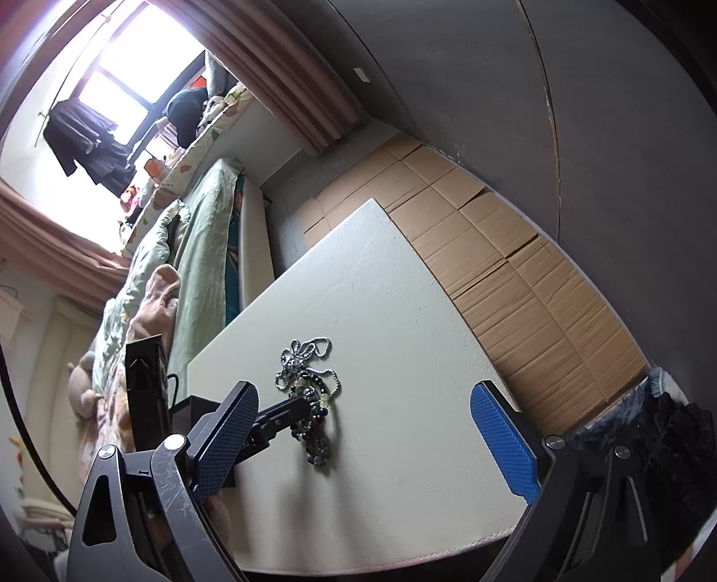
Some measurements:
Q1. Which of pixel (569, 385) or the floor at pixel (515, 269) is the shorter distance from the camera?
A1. pixel (569, 385)

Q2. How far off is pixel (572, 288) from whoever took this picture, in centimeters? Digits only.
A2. 52.7

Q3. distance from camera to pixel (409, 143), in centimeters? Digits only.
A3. 110.8

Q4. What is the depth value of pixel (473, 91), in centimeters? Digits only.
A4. 43.9

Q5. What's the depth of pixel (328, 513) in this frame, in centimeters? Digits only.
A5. 19.5

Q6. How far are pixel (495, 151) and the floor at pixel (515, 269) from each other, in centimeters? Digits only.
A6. 31.8

